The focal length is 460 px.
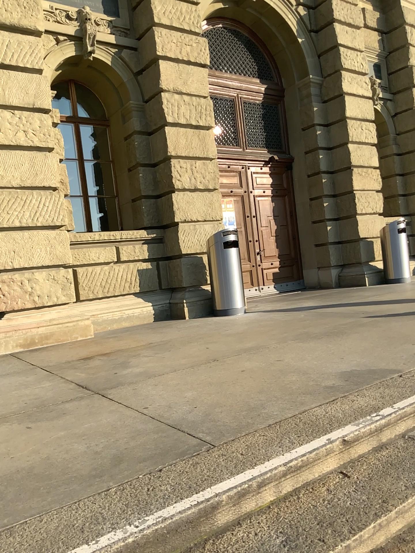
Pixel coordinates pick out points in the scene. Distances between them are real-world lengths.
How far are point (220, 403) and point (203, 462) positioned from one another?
716 mm

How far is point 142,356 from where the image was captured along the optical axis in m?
4.05

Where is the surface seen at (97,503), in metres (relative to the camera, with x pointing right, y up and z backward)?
(-0.37, -0.80, -1.57)

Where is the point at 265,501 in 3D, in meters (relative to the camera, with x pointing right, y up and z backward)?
(0.22, -0.86, -1.71)

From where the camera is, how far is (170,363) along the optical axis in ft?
12.0

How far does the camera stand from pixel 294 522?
1592 millimetres

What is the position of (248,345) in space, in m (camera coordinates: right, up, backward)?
(0.38, -0.68, -4.13)

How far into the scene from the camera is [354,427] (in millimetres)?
2023

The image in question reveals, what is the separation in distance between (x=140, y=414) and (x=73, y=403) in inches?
21.4

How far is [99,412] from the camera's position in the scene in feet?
8.44

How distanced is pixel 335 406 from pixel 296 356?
1.21 meters

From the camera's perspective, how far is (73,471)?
1.85 m

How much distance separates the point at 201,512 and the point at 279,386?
4.13 ft

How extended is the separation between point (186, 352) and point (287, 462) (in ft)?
7.64

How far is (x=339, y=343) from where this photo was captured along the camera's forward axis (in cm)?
383

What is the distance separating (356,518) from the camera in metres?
1.59

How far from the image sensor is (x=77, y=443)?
84.5 inches
